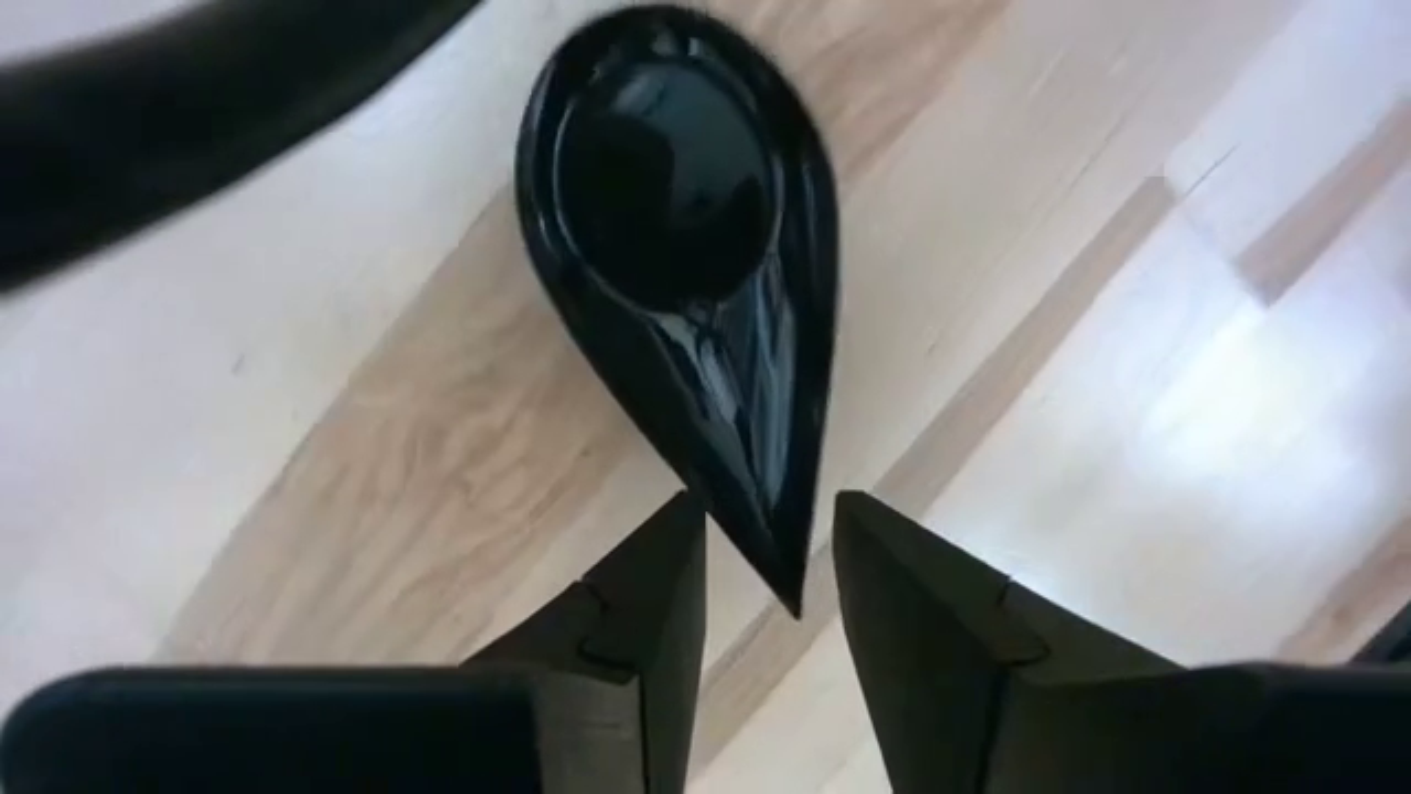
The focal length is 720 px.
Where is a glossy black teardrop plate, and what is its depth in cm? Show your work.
Pixel: (673, 173)
Edge pixels: (598, 370), (836, 239)
Apparent size = sqrt((836 - 598)^2 + (370 - 239)^2) = 272 px
Actual size ≈ 4.7 cm
Distance = focal length * actual size / apparent size = 720 * 4.7 / 272 = 12.4 cm
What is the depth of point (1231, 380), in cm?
15.5
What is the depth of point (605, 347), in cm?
11.7
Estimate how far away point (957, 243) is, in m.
0.136
